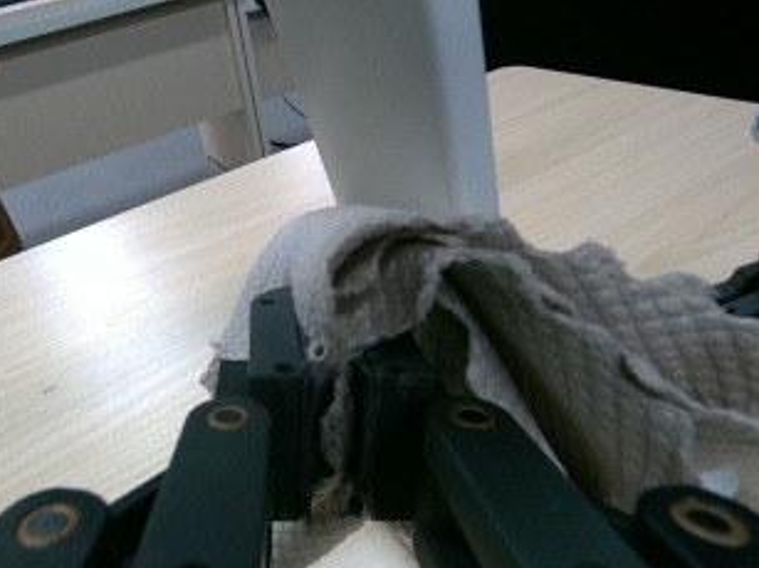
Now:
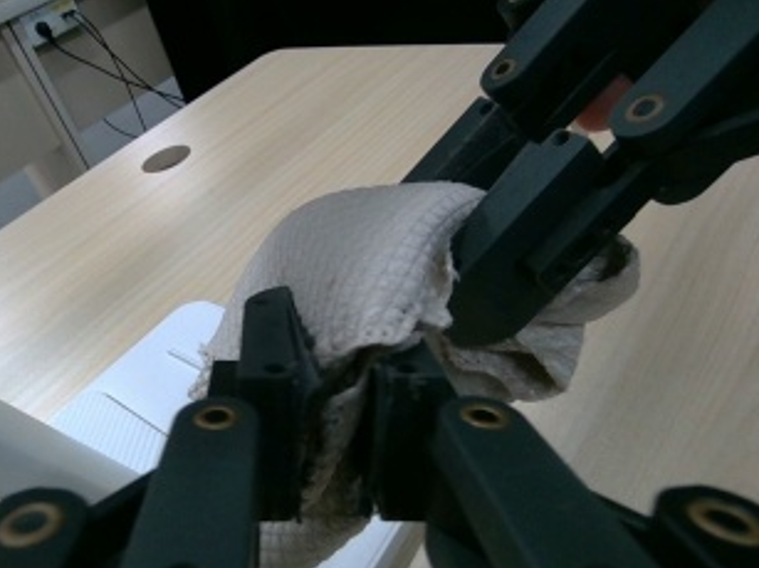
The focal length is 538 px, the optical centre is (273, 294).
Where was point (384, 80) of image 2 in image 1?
[643, 121]
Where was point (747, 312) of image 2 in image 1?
out of view
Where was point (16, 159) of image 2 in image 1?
[200, 112]
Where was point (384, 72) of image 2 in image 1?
[644, 114]
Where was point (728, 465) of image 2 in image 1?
out of view
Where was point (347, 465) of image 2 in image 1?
on the gripper
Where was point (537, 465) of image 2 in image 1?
on the gripper
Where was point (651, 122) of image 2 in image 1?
out of view
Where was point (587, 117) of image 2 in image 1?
out of view
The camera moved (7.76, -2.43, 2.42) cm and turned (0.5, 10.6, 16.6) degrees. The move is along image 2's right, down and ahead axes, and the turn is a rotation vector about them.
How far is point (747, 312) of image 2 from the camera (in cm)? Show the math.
Same point in image 1: out of view, so can't triangulate
Depth by eye ≈ 22.1 cm
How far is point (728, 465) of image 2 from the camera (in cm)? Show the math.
Same point in image 1: out of view, so can't triangulate
Depth by eye ≈ 18.1 cm
